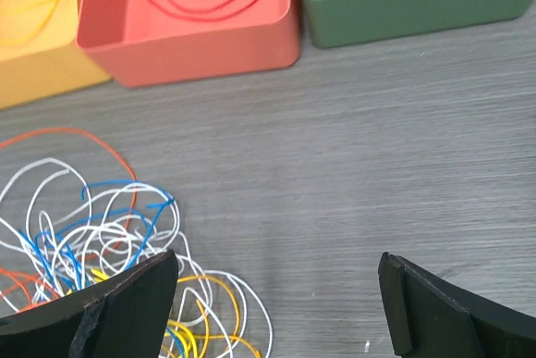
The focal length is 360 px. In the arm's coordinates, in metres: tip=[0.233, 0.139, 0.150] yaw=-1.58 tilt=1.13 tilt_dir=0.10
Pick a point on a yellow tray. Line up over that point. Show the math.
Yellow tray: at (44, 67)
Where the gripper would land: (320, 286)
Gap right in the picture ≈ -0.240 m
Gap up in the picture ≈ 0.192 m
Picture right, in the arm's axes = (cos(yaw), sin(yaw)) = (cos(-1.58), sin(-1.58)) = (-0.009, -1.000)
Picture up, in the arm's axes = (-sin(yaw), cos(yaw)) = (1.000, -0.009)
Move = gap right × picture right + gap up × picture up = -0.240 × (-0.009, -1.000) + 0.192 × (1.000, -0.009) = (0.194, 0.238) m
Target = tip + move = (0.233, 0.139) + (0.194, 0.238) = (0.427, 0.377) m
Distance to move = √(0.194² + 0.238²) = 0.307 m
Lined up already (within 0.02 m)? 0.307 ≥ 0.02, so no
